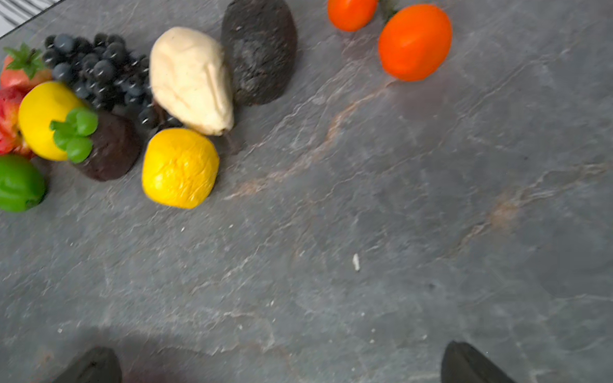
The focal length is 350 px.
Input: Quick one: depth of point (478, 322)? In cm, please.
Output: 19.3
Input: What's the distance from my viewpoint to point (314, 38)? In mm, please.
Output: 275
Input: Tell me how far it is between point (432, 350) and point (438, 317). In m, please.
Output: 0.016
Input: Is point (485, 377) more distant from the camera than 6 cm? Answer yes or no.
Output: yes
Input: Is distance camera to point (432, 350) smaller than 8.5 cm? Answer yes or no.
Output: no
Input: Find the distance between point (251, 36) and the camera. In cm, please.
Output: 23.3
